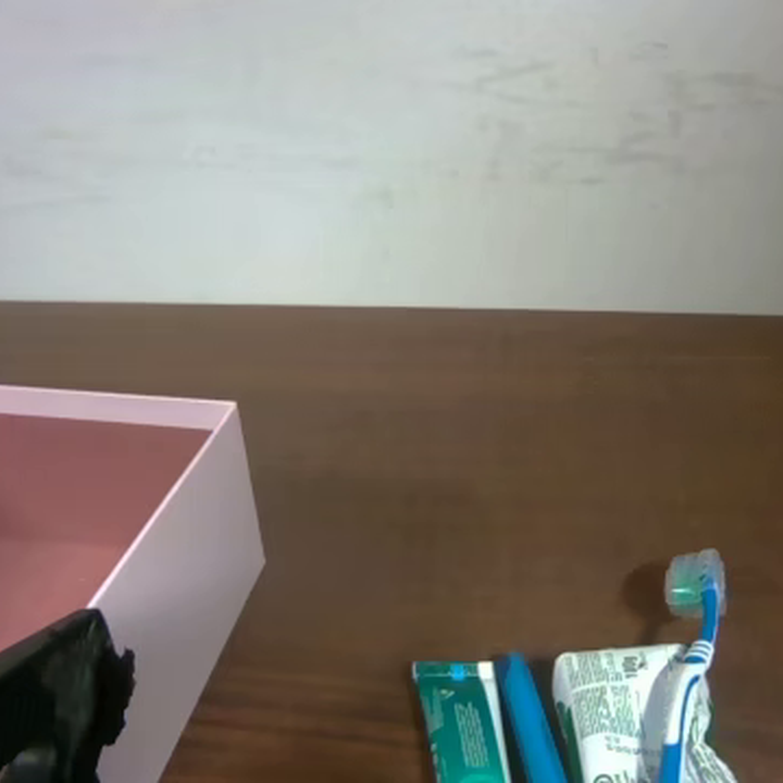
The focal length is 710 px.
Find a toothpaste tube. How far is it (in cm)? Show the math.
Pixel: (455, 686)
Edges: (427, 727), (498, 717)
Size in pixels = √((498 − 427)² + (727 − 717)²) = 72 px
Physical size ≈ 2.6 cm
Depth = focal length × physical size ÷ size in pixels = 710 × 2.6 ÷ 72 = 25.6 cm
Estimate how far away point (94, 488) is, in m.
0.35
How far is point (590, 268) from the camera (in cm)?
60.9
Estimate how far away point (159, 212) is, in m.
0.60
